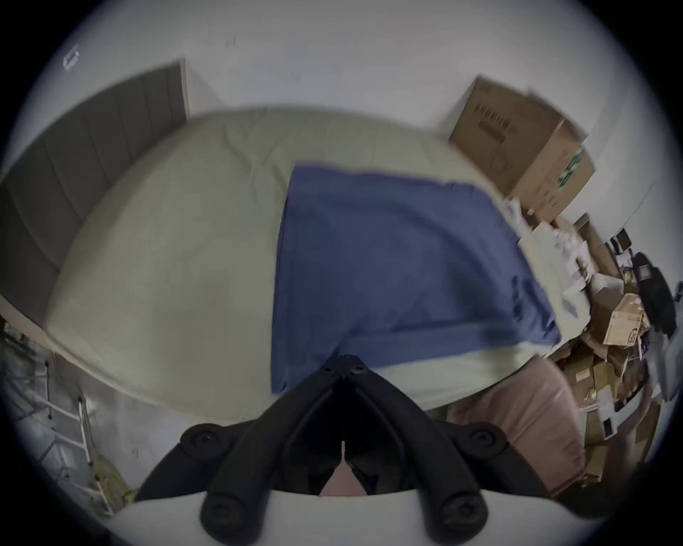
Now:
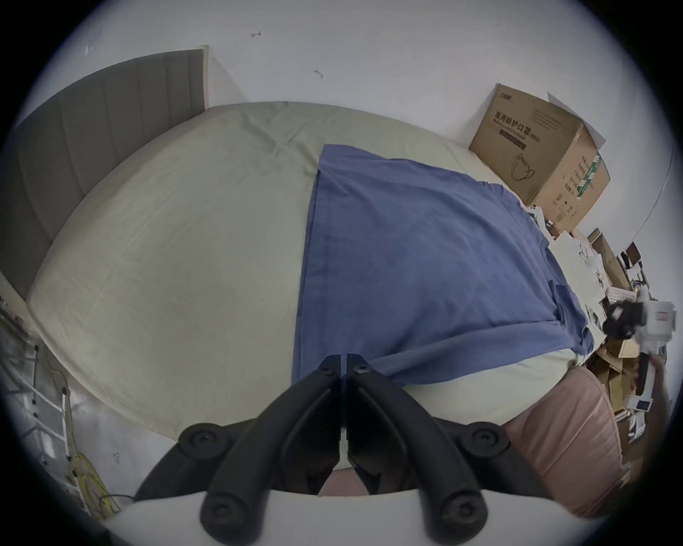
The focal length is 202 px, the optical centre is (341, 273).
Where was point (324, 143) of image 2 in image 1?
[295, 164]
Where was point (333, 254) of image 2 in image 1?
[298, 277]
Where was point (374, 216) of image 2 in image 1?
[333, 238]
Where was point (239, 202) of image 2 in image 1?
[224, 235]
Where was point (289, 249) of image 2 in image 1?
[264, 276]
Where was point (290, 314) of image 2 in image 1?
[268, 326]
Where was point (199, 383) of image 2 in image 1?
[211, 376]
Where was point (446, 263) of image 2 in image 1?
[393, 275]
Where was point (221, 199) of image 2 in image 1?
[210, 233]
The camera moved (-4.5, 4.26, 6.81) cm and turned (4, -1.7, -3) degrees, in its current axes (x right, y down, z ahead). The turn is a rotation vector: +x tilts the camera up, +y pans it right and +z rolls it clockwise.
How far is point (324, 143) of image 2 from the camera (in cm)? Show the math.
Match in image 1: (295, 164)
Lens distortion: too large to triangulate
Depth ~ 39.2 cm
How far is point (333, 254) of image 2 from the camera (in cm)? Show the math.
Match in image 1: (298, 277)
Lens distortion: small
With the camera's turn undone = (298, 277) rotated by (-4, 1.7, 3) degrees = (304, 289)
Shift in y = 289 - 254 = 35 px
Pixels from centre = 289 - 273 = 16 px
Depth = (focal length * move down - pixels from centre * move ahead) / shift = (202 * 4.26 - 16 * 6.81) / 35 = (860.52 - 108.96) / 35 = 751.56 / 35 = 21.5 cm
